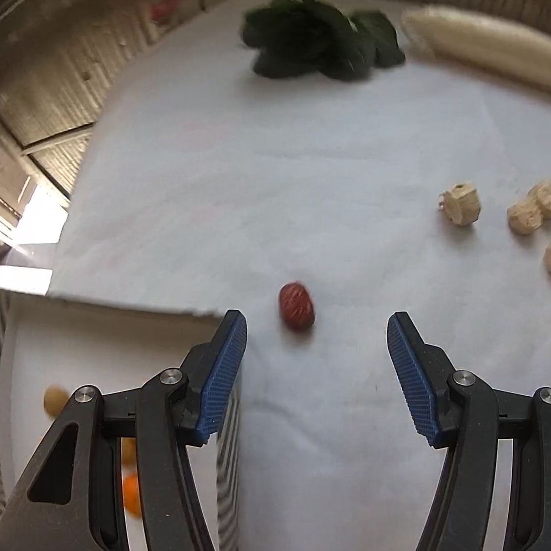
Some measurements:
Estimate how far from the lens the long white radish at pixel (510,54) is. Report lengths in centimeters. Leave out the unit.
24.6
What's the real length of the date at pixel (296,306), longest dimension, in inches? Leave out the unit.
1.1
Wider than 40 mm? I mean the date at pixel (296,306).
no
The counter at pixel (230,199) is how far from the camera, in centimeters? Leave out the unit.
21.3
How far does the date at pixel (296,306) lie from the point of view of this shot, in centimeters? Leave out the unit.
16.5
